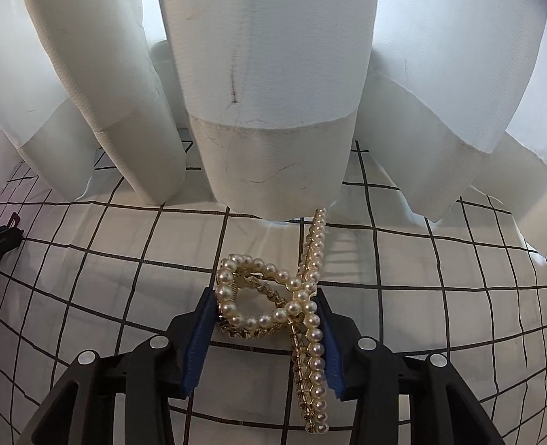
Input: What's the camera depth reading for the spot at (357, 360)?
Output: About 6.8 cm
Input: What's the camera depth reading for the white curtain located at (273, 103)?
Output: About 9.2 cm
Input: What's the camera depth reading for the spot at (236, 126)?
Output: About 10.5 cm
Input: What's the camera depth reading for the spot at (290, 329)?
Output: About 11.2 cm
